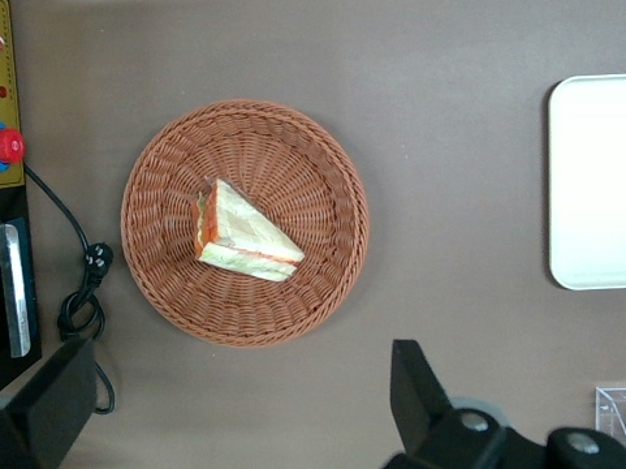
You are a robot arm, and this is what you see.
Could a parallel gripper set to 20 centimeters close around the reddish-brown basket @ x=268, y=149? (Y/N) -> N
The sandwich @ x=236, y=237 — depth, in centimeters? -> 53.0 centimeters
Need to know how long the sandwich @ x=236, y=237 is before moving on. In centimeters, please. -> 13.6 centimeters
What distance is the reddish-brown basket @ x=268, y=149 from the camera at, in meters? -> 0.624 meters
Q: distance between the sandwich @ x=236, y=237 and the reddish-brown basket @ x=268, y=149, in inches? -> 5.5 inches
